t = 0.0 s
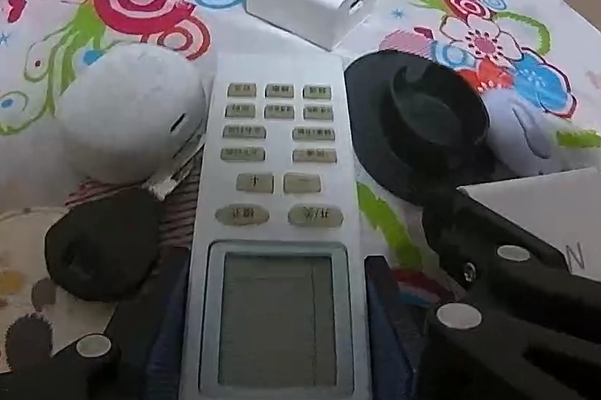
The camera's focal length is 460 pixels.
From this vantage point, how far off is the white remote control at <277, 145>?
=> Approx. 13.1 centimeters.
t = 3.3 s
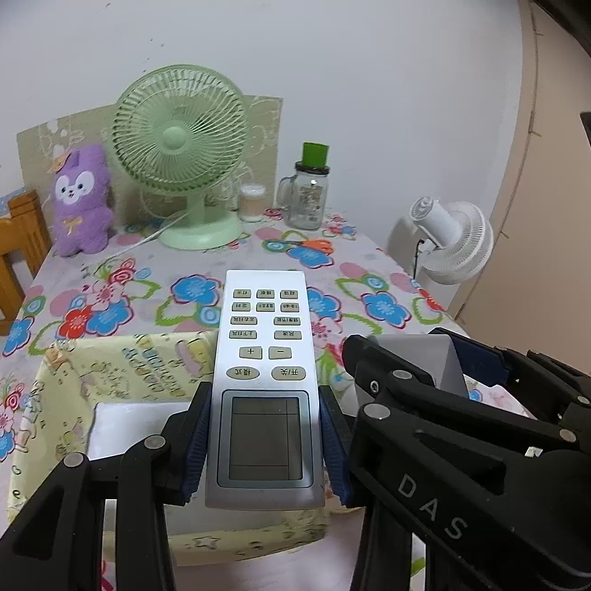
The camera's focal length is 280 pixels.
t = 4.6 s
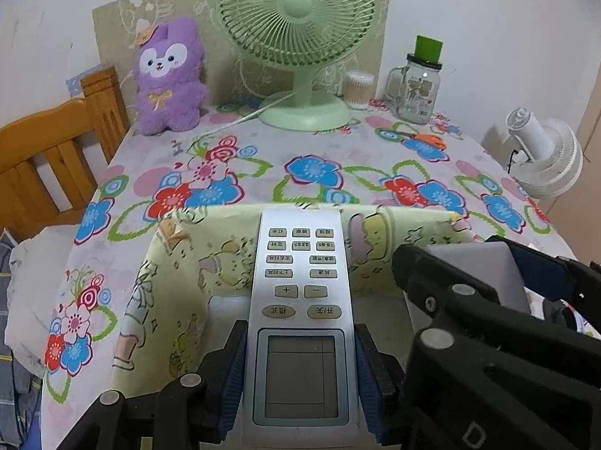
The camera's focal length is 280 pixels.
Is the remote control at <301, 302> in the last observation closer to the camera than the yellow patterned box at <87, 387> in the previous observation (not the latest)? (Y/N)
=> Y.
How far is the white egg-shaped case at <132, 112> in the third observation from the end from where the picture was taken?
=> Approx. 13.8 centimeters.
